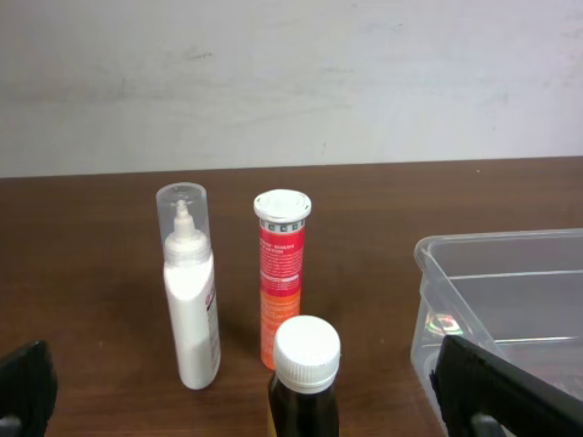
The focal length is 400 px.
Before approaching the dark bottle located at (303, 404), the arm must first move 2.5 cm to the right and 8.1 cm down.
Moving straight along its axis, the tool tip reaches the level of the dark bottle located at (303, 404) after 5.2 cm.
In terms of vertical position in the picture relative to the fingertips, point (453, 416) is further down.
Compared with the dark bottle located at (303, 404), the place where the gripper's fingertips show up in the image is higher.
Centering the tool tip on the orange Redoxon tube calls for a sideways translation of 2.0 cm to the right.
